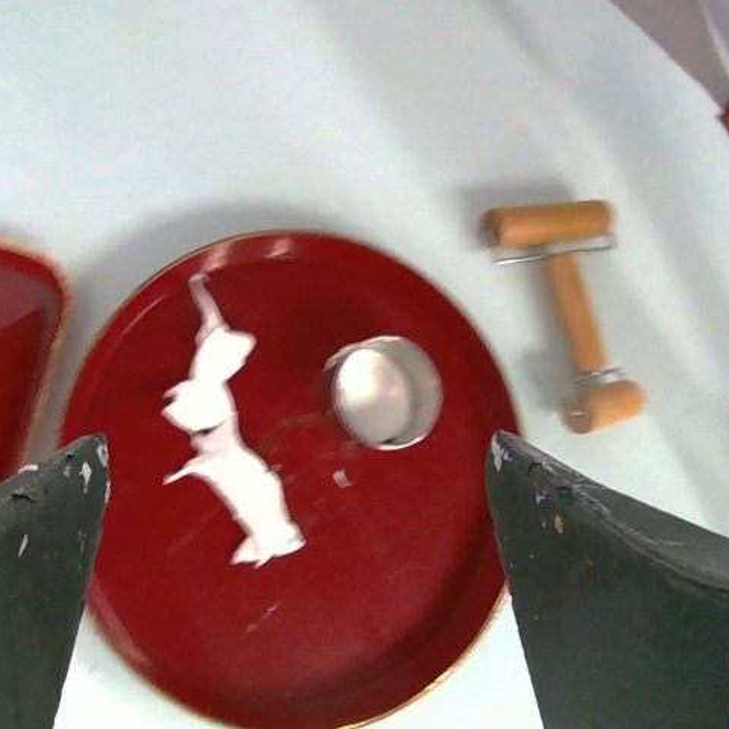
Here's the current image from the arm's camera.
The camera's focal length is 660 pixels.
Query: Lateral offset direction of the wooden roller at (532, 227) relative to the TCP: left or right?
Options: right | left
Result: right
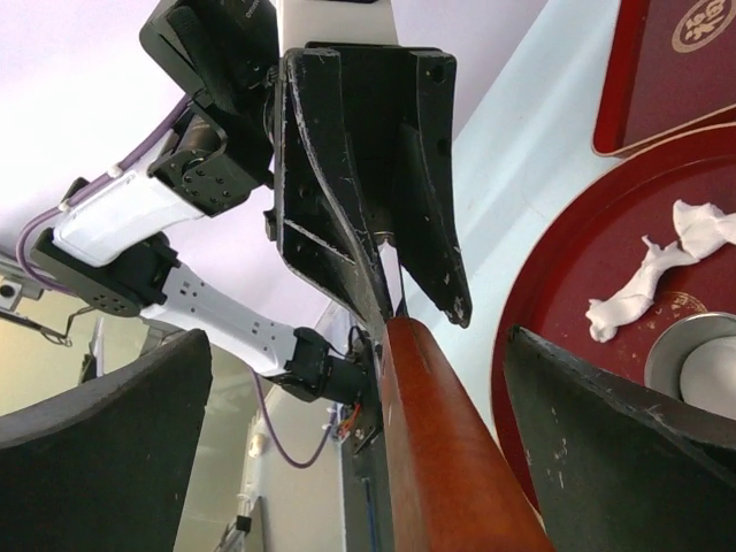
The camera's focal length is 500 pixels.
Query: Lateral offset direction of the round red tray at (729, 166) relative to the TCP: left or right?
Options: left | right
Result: right
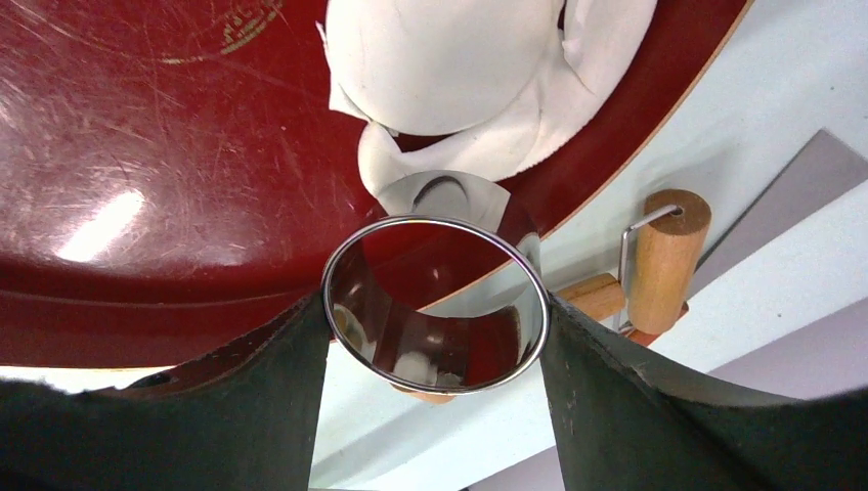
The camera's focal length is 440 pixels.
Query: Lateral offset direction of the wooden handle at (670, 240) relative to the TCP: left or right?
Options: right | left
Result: right
